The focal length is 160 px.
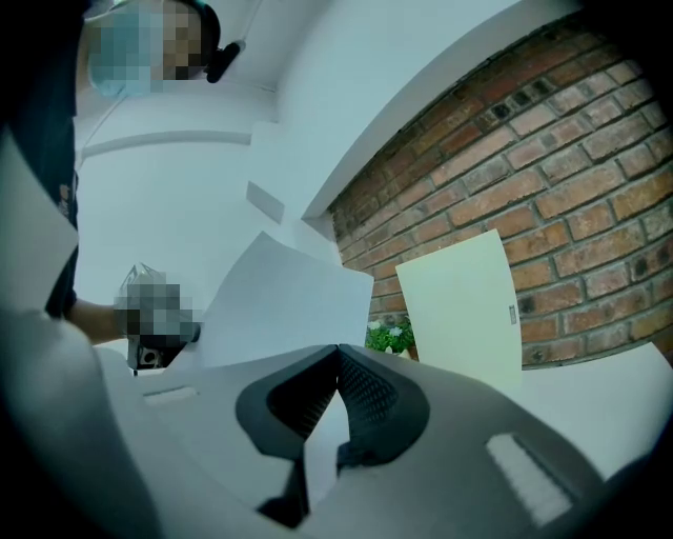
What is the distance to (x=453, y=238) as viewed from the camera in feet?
1.088

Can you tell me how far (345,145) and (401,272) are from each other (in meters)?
0.381

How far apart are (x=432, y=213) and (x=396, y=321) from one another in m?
0.349

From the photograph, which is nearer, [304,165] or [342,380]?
[342,380]

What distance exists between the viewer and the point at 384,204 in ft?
1.611

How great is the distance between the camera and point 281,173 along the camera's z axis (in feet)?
2.458

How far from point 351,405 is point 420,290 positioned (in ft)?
1.048

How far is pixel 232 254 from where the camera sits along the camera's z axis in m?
0.630

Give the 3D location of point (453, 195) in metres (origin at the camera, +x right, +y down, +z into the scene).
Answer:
(0.275, -0.171, 0.315)

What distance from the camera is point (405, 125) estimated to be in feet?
1.200

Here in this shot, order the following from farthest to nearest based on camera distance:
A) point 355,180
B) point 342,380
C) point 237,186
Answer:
point 237,186 > point 355,180 > point 342,380

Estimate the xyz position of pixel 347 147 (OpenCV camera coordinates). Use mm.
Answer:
(23, -331, 382)

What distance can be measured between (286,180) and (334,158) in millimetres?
391

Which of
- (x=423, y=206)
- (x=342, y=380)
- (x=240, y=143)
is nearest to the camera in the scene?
(x=342, y=380)

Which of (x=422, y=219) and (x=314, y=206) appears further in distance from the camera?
(x=314, y=206)

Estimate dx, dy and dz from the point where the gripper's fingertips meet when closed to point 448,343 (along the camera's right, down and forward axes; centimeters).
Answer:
(24.9, 11.8, 18.5)

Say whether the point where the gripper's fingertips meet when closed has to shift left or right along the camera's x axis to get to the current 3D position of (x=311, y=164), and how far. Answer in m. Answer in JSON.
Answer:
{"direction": "left", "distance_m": 0.097}

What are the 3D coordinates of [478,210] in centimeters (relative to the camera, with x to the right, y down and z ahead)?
(30.9, -12.5, 27.3)

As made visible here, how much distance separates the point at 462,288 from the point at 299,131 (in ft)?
2.864

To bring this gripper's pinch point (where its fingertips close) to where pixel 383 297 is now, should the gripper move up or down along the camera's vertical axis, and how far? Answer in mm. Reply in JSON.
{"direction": "down", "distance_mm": 54}

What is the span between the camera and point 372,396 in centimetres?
6.7

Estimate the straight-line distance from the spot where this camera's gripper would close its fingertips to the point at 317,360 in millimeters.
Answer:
23

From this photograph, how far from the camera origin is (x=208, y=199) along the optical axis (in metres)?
0.622

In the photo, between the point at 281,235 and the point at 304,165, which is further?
the point at 281,235

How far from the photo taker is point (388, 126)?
328 millimetres

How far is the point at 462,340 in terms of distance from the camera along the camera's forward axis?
267 mm

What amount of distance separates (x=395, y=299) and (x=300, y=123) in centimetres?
87.1
